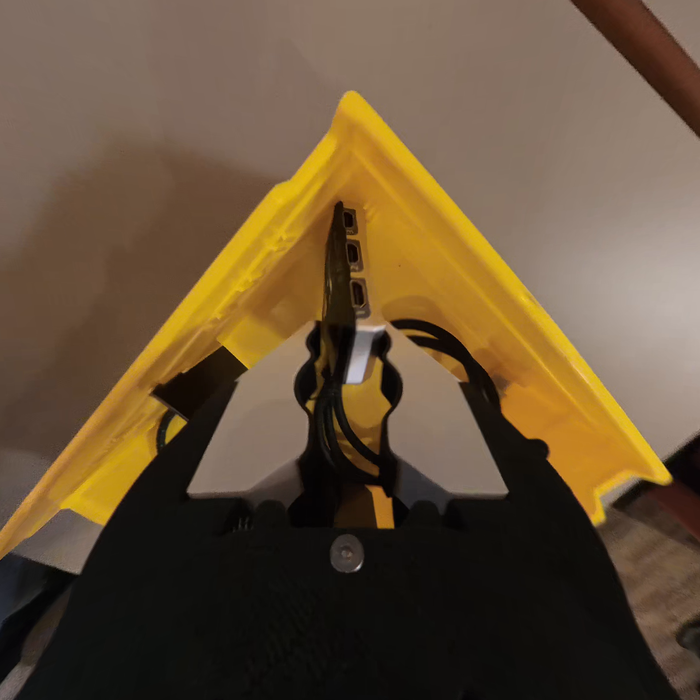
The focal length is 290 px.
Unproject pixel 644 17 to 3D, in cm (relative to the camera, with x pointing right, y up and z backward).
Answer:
(15.7, 17.7, -15.6)

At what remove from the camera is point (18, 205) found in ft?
0.596

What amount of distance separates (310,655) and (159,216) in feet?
0.738

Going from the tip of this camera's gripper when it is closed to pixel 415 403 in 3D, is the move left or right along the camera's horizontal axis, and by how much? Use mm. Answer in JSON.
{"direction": "right", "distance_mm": 20}

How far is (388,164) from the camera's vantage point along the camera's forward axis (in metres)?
0.096

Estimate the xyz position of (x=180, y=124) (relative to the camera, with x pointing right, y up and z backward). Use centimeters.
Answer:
(-9.8, 13.0, -16.9)

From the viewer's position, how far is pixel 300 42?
0.157m

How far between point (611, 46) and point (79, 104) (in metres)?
0.296

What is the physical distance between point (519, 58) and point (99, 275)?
0.939 ft

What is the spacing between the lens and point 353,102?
8.4 cm

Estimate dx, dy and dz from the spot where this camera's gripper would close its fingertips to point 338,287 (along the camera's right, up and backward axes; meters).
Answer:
(-0.005, 0.015, 0.021)

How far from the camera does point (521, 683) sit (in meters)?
0.038

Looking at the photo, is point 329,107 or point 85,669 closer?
point 85,669

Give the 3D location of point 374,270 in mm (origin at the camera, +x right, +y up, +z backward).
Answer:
(17, 53, -198)

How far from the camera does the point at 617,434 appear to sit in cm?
14.1

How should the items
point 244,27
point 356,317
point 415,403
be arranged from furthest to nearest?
1. point 244,27
2. point 356,317
3. point 415,403

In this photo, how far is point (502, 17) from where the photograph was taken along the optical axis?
0.155 metres

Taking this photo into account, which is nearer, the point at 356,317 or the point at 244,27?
the point at 356,317

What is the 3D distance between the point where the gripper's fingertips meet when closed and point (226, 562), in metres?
0.117

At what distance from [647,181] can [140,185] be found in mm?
315

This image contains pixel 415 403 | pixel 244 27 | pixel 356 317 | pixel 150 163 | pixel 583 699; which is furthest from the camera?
pixel 150 163

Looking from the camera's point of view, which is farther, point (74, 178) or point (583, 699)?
point (74, 178)

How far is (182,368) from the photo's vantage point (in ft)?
0.522

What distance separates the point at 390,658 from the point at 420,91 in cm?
22.9

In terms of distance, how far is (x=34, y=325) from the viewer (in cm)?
20.9

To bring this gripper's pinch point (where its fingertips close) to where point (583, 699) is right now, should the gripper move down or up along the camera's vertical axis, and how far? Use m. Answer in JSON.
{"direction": "down", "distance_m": 0.057}

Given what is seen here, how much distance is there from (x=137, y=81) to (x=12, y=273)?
149 millimetres
